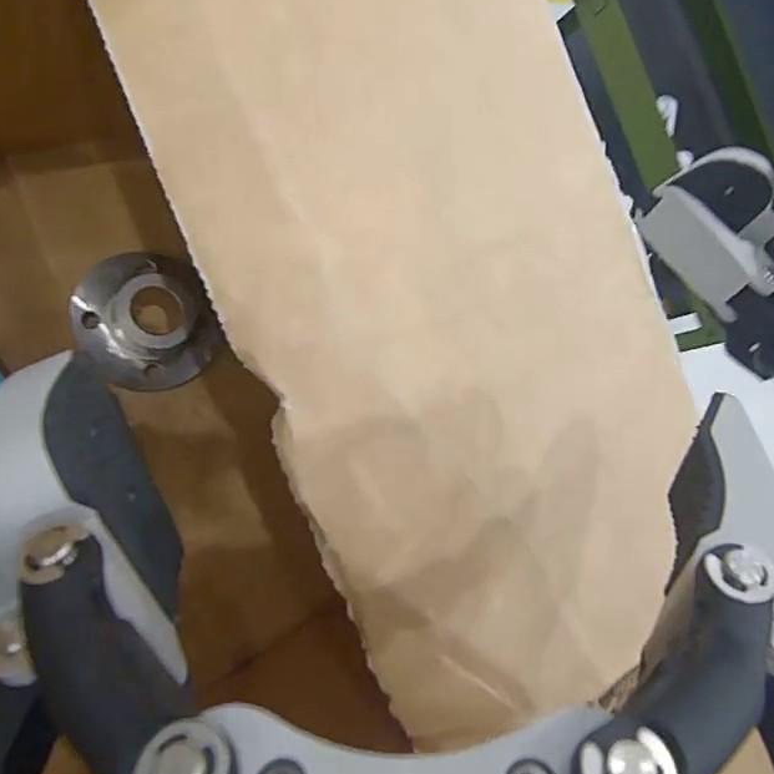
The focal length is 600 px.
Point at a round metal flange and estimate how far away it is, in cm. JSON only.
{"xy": [143, 320], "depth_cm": 24.9}
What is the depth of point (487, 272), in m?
0.158
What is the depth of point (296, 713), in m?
0.193
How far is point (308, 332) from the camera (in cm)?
13.6
